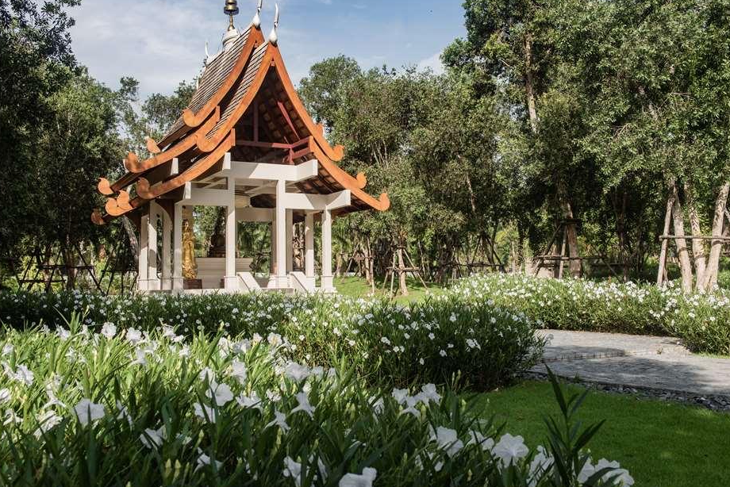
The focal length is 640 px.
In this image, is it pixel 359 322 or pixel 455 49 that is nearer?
pixel 359 322

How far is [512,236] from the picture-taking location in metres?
37.8

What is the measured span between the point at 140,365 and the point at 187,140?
13.3 m

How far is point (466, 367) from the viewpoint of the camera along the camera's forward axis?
6671 millimetres

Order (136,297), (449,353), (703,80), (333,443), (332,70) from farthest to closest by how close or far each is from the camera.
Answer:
(332,70) → (703,80) → (136,297) → (449,353) → (333,443)

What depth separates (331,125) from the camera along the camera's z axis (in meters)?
33.2

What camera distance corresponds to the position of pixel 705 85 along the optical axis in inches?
607

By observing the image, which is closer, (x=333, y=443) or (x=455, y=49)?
(x=333, y=443)

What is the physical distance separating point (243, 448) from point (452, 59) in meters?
28.6

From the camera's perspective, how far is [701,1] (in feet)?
55.0

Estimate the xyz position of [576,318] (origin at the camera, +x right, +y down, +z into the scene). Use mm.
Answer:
(4203, 1489, 12801)

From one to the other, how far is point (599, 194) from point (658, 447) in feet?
64.7

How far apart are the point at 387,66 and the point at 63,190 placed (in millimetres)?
14327

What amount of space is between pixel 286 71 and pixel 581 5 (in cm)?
820

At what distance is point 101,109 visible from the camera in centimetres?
2453

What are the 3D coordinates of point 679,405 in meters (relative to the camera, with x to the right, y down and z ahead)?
(3.02, 1.55, 6.20)

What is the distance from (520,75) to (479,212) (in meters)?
5.83

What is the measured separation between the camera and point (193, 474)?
5.51ft

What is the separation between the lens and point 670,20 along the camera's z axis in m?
15.5

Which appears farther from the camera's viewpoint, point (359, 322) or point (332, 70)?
point (332, 70)

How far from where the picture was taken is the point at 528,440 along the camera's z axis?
4.86 meters

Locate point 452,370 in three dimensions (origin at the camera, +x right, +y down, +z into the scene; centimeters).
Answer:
(90, 130, 660)

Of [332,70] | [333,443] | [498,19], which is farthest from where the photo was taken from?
[332,70]
